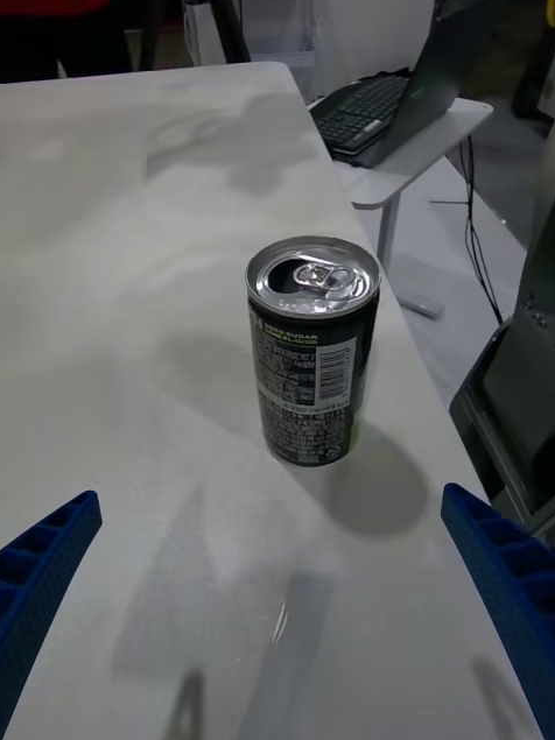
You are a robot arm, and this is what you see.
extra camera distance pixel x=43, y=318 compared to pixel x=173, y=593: 13.2cm
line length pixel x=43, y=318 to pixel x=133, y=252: 9.5cm
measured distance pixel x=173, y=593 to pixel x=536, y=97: 314.6cm
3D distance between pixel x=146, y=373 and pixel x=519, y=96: 309.1cm
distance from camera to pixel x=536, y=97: 248.7cm
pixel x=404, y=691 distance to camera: 16.9cm
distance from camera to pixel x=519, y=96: 255.1cm
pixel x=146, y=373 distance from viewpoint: 28.7cm
